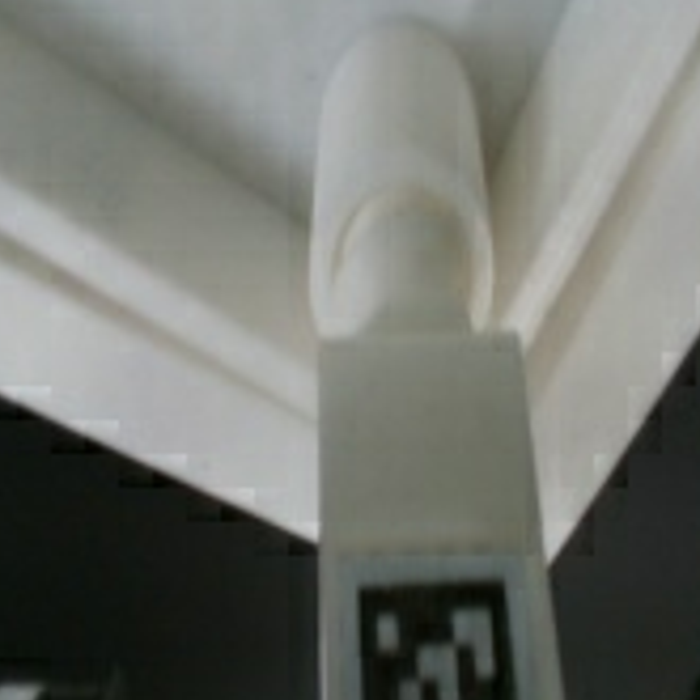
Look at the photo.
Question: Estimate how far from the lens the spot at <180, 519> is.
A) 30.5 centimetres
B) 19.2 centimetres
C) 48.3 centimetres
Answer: B)

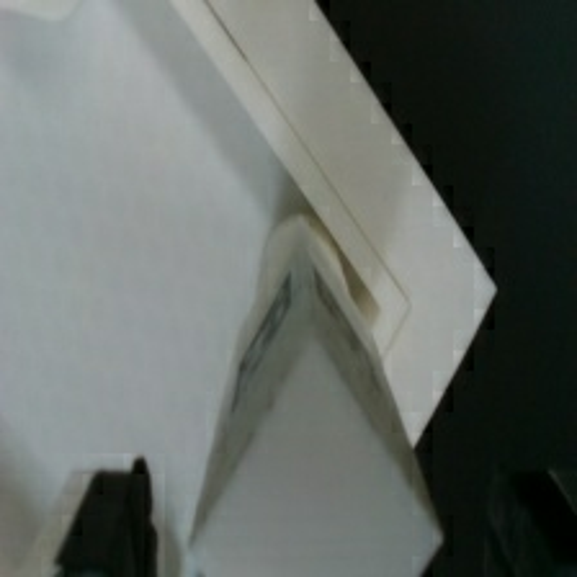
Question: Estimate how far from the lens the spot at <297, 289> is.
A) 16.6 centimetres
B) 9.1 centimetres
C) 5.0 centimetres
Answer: B)

